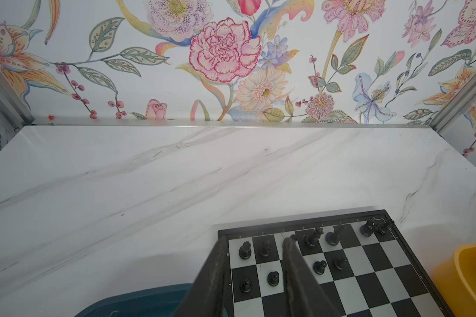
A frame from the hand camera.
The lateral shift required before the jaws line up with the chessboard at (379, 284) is 18.3 centimetres to the right.
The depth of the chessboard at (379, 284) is 28.2 centimetres.
